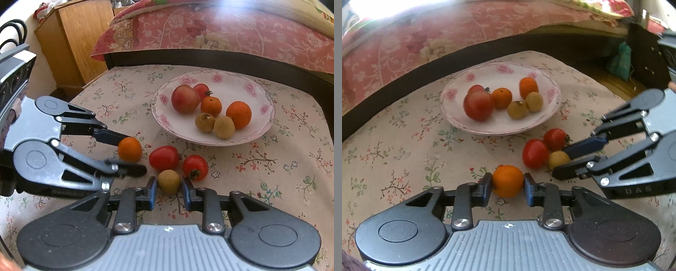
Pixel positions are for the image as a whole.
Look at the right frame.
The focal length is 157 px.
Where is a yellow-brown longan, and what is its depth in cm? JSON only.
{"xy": [557, 159], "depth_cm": 16.5}
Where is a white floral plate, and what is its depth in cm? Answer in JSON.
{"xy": [552, 92], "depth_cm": 22.7}
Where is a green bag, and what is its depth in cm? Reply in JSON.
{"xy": [619, 61], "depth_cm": 82.3}
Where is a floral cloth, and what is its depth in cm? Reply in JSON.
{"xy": [394, 146], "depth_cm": 19.7}
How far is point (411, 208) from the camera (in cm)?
6.1
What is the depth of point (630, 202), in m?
0.141
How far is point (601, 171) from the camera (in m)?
0.109
